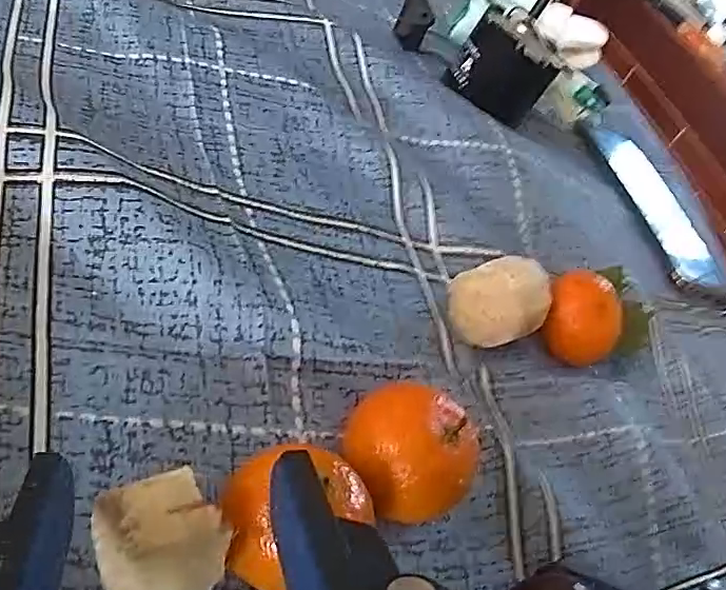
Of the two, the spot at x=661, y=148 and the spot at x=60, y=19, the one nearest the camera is the spot at x=60, y=19.
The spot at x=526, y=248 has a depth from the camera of 31.0 centimeters.
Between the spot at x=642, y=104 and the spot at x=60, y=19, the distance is 116.4 centimeters.
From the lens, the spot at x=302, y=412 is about 17.6 centimeters away.
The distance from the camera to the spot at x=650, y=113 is 111.6 centimeters.
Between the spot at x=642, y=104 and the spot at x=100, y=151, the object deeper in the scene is the spot at x=642, y=104.
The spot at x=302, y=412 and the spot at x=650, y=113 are 116.4 centimeters apart.
